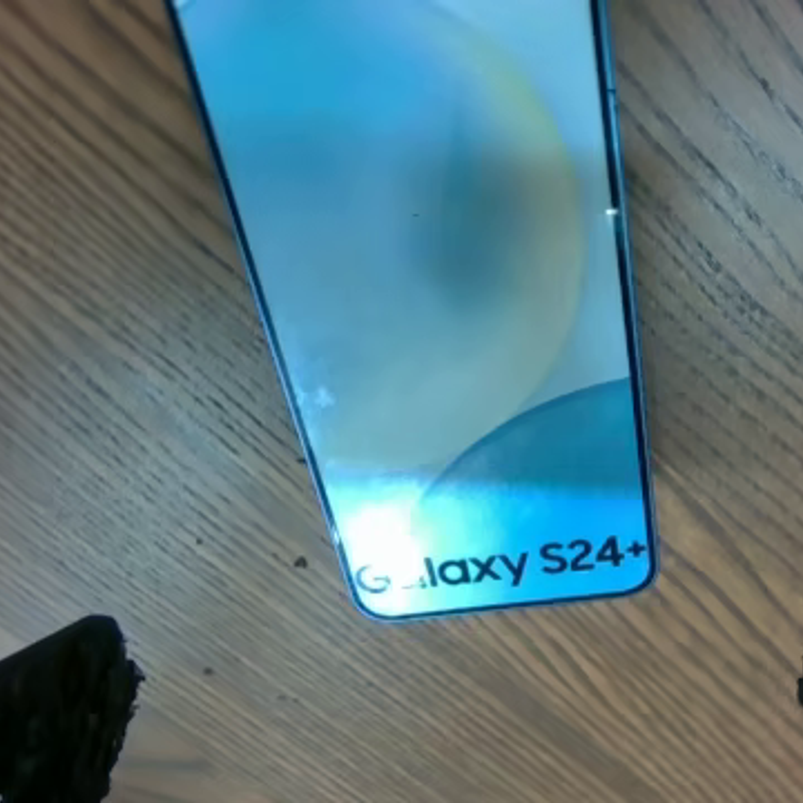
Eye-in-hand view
The phone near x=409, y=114 sits on which side of the fingers, left or right?
Left
Tell me the along-axis distance from the gripper's tips to the phone.
Approx. 0.069m
Need the vertical delta between the gripper's pointing axis and the phone in tool coordinates.
Up by 0.061m
